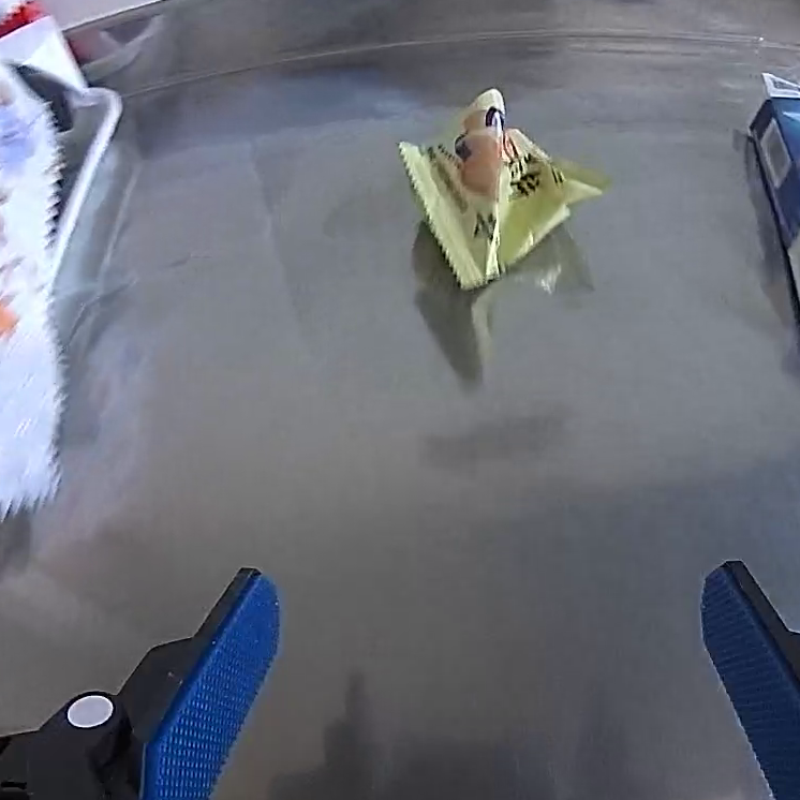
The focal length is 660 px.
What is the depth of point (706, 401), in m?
0.211
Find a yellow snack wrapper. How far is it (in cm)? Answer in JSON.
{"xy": [491, 192], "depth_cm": 20.2}
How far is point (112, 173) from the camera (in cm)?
27.1
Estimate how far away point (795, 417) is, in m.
0.208
